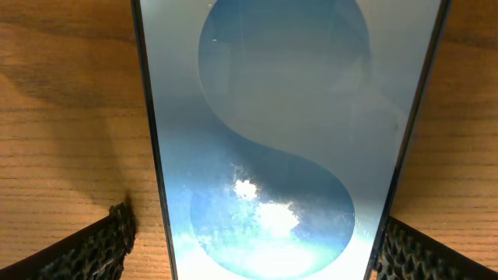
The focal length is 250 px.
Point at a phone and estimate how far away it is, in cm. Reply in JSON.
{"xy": [285, 78], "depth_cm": 6.9}
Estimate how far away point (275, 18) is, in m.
0.064
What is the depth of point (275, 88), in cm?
7.0
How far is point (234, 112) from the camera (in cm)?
7.3
